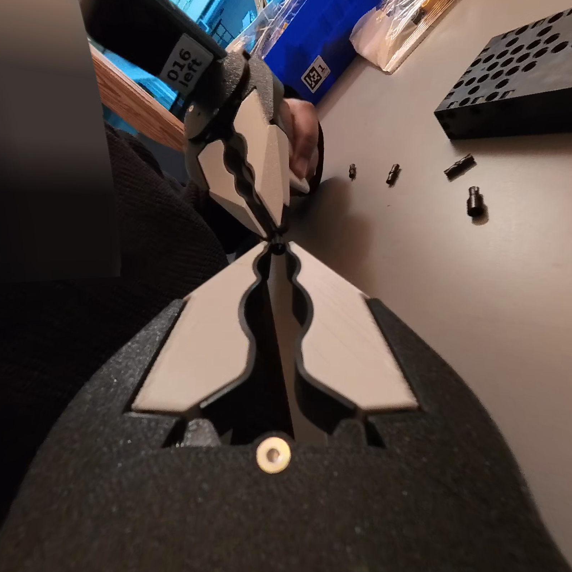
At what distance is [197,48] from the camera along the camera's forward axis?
19.9 cm

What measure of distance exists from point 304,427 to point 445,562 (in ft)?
0.422

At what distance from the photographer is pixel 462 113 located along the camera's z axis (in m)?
0.166

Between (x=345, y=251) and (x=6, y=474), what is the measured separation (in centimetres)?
22.5

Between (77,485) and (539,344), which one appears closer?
(77,485)

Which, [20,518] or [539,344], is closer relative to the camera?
[20,518]

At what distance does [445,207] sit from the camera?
0.167 metres

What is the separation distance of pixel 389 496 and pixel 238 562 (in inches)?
0.98

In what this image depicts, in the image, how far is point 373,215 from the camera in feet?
0.695

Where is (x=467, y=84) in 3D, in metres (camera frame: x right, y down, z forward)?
(0.110, -0.123, 0.170)

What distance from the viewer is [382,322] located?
88 mm

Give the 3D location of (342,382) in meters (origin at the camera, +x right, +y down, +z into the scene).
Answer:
(0.014, 0.023, 0.071)

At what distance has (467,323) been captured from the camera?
0.421 ft

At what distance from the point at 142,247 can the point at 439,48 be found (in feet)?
1.068

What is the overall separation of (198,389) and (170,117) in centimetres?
205.7

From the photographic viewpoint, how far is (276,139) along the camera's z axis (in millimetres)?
164

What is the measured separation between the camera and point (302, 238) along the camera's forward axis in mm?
271

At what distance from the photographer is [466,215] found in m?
0.154

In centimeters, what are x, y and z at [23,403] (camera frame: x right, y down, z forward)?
(-13.7, 6.0, 15.2)

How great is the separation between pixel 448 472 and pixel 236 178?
0.168 metres
